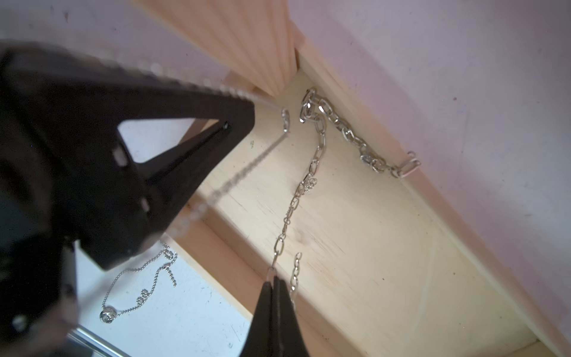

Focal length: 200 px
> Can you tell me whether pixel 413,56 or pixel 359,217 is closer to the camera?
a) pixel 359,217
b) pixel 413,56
b
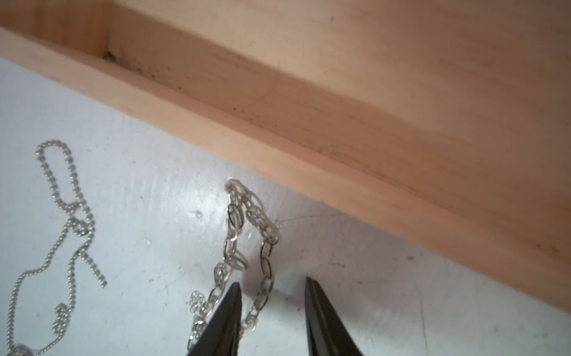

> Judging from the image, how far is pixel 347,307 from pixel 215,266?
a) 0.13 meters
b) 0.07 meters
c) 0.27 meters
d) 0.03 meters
b
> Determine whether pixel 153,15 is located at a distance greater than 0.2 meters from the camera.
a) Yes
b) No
b
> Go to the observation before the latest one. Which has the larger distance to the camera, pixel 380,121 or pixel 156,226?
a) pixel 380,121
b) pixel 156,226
a
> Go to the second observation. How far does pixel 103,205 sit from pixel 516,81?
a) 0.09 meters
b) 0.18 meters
b
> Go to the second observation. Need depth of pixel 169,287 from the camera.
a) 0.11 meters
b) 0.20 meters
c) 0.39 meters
a
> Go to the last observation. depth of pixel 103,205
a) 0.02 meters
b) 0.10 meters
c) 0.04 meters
b
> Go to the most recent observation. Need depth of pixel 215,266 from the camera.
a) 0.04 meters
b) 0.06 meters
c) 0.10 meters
c
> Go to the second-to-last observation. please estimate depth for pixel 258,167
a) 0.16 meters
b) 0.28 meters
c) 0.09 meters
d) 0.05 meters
a
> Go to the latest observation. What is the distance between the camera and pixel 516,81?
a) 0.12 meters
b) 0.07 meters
b
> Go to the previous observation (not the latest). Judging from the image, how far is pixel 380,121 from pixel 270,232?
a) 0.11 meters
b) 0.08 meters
a
